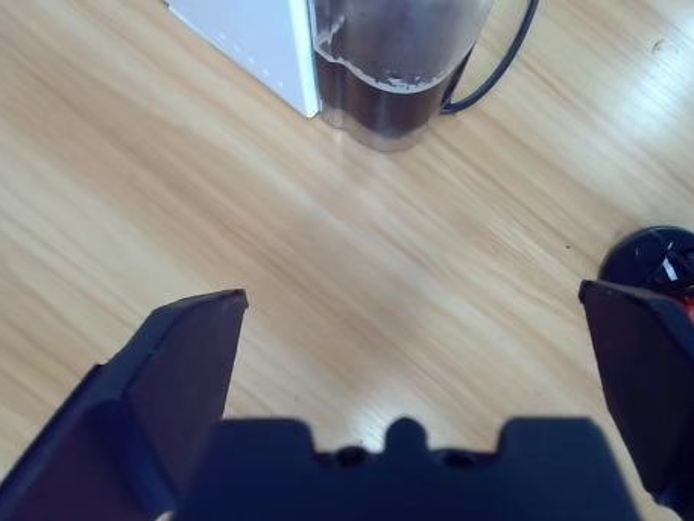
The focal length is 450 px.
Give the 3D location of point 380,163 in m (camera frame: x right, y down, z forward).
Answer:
(0.024, -0.068, 0.328)

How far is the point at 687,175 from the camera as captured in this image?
33.2 centimetres

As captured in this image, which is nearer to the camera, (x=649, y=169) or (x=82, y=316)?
(x=82, y=316)

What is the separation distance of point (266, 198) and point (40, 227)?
0.461ft

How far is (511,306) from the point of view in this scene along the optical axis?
12.07 inches

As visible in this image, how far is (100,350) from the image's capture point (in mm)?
296

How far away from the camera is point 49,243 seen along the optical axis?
0.310 metres

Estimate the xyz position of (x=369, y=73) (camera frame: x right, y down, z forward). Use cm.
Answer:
(1.3, -9.8, 25.0)

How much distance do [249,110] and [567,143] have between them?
23.2cm

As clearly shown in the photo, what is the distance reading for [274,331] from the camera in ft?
0.984

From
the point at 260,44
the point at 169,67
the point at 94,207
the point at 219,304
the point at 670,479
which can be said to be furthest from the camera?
the point at 169,67

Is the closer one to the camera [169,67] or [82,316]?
[82,316]

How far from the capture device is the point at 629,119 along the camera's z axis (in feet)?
1.120

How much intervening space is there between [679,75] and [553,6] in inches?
4.58

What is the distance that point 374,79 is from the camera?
0.253 m

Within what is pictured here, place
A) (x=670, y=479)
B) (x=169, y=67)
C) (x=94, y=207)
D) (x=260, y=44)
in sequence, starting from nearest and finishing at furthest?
1. (x=670, y=479)
2. (x=260, y=44)
3. (x=94, y=207)
4. (x=169, y=67)

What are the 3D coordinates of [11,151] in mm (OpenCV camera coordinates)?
(-214, -69, 324)

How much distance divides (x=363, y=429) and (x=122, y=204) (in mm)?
214

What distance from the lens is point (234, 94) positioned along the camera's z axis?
0.337 metres

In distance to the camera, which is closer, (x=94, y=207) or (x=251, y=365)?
(x=251, y=365)

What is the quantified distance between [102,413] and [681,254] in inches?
14.24

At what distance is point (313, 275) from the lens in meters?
0.309
